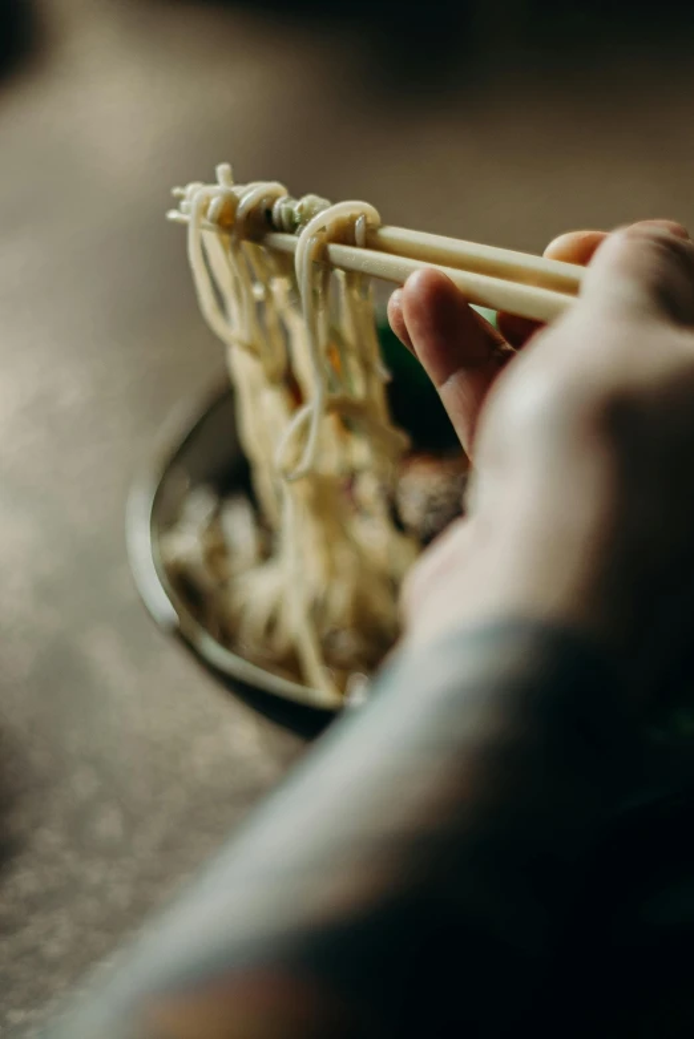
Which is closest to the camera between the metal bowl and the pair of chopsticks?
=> pair of chopsticks
